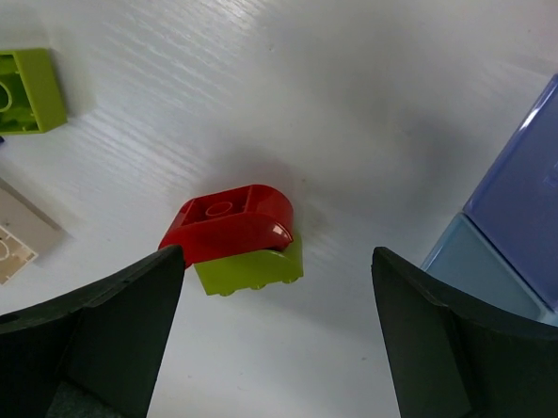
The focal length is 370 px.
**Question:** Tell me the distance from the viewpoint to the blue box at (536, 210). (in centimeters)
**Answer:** 14.2

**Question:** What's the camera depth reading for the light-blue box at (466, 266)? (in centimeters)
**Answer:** 17.0

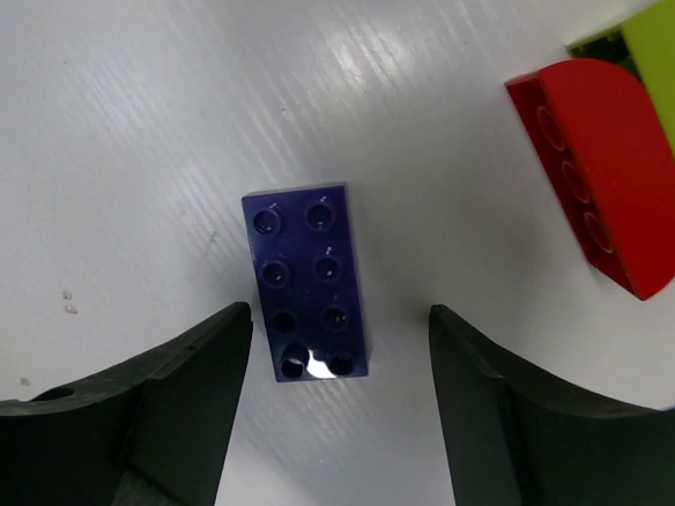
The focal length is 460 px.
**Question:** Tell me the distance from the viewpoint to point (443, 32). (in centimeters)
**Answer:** 12.5

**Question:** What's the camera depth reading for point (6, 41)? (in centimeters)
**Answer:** 13.9

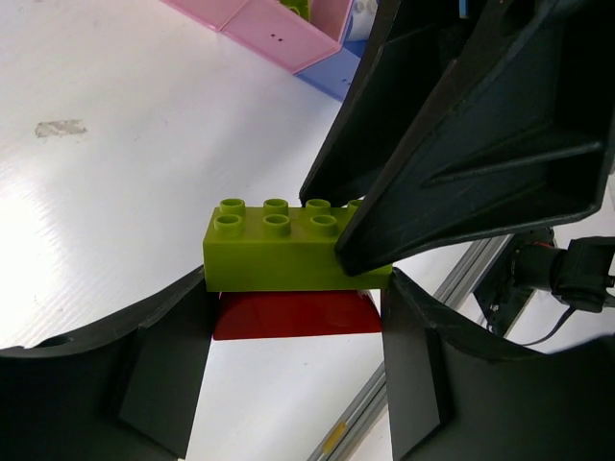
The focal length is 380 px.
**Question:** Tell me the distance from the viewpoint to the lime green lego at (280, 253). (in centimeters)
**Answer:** 12.3

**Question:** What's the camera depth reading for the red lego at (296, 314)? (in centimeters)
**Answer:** 13.6

